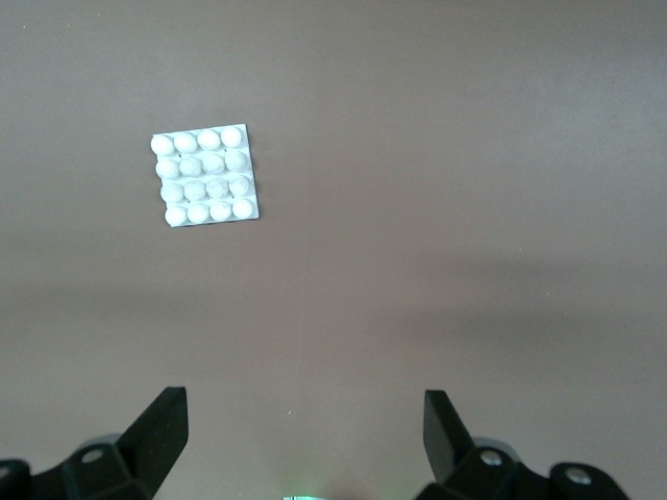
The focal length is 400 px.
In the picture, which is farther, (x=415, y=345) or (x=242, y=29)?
(x=415, y=345)

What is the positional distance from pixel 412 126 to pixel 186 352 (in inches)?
18.46

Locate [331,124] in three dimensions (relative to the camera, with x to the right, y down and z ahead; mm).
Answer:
(-6, -170, 538)

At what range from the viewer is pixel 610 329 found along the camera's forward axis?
0.581 metres

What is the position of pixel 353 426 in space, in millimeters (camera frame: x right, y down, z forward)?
(28, 275, 632)

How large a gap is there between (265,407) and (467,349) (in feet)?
1.063

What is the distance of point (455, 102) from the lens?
52.5 cm

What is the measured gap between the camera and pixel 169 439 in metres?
0.135

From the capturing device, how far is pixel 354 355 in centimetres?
60.7

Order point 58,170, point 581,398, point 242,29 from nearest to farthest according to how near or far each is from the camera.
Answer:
1. point 242,29
2. point 58,170
3. point 581,398

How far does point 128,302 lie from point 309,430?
34.2 centimetres

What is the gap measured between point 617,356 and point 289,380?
0.490 metres

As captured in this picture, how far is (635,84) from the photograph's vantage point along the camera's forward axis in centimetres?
51.2

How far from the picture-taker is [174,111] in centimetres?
54.4

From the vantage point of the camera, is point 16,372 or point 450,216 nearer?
point 450,216

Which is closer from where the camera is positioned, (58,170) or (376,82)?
(376,82)

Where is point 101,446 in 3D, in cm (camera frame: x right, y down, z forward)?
(-8.1, 6.8, 13.8)

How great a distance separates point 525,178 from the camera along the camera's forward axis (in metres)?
0.542

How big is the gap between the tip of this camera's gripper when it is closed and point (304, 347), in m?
0.453

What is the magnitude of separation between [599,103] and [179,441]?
0.605 metres

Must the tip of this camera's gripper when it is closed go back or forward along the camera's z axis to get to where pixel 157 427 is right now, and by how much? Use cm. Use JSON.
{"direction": "back", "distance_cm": 3.9}

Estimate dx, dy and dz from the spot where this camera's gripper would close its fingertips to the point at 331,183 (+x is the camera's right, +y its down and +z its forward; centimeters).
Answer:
(0.5, -15.3, 39.1)

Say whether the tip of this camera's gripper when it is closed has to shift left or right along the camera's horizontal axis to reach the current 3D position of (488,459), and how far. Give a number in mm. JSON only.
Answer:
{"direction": "right", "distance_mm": 50}

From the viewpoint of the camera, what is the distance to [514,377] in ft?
1.977

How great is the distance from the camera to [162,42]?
525mm

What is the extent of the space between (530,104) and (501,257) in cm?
20.6

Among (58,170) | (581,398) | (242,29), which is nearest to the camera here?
(242,29)
